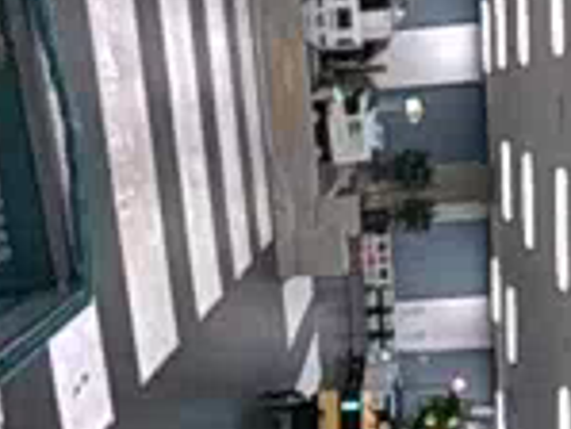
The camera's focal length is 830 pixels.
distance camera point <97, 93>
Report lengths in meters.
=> I'd say 3.028 meters.
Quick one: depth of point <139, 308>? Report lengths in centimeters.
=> Looks like 327.7 centimeters.
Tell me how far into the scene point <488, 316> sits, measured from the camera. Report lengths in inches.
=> It's roughly 461.9 inches from the lens.
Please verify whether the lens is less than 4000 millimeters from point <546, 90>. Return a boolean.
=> false
